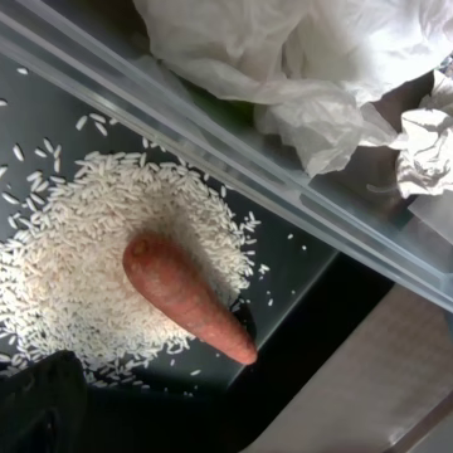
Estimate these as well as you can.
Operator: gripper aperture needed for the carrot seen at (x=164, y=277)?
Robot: 2.4 cm
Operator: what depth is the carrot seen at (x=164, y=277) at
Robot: 18.1 cm
